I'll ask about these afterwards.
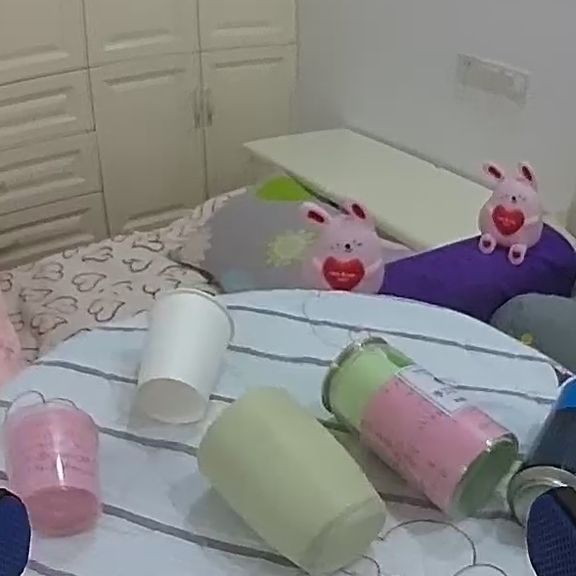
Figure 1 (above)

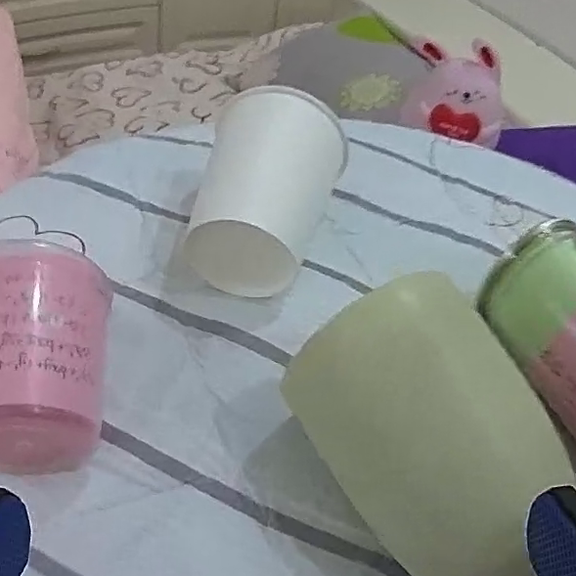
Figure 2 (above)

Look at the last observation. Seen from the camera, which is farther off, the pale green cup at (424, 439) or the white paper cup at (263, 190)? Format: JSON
{"result": "white paper cup"}
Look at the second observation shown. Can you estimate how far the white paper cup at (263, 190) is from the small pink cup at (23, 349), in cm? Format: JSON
{"result_cm": 12.4}
